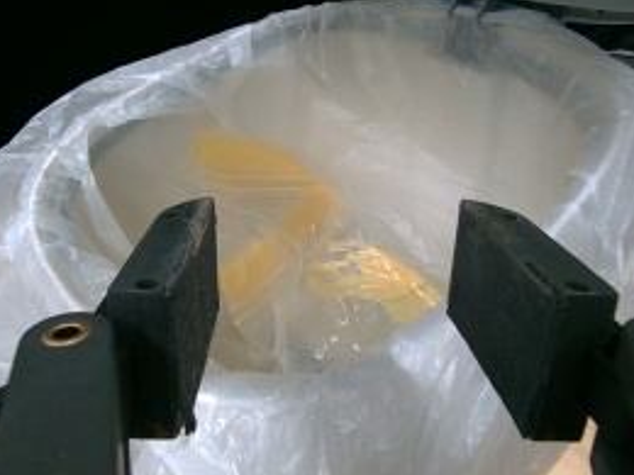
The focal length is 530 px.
Prompt: How far away does the spot at pixel <515, 132> sit from the point where this was shot? No need to be exact.
Response: 24 cm

Prompt: Of the thin plastic bag at pixel <349, 444> and the spot at pixel <384, 157>, which sits deeper in the scene?
Response: The spot at pixel <384, 157>

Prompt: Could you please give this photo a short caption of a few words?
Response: Yellow items in a lined bin

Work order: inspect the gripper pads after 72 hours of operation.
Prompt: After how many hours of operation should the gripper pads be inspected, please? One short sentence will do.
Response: The gripper pads should be inspected after 72 hours of operation.

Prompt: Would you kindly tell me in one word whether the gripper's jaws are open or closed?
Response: Open

Prompt: Is the spot at pixel <586, 361> farther from the camera than the spot at pixel <57, 261>, or is it the other way around?
Response: The spot at pixel <57, 261>

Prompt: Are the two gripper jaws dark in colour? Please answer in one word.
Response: Yes

Prompt: quick q: the spot at pixel <342, 359> under 10 cm from the cam? Return a boolean.
Response: False

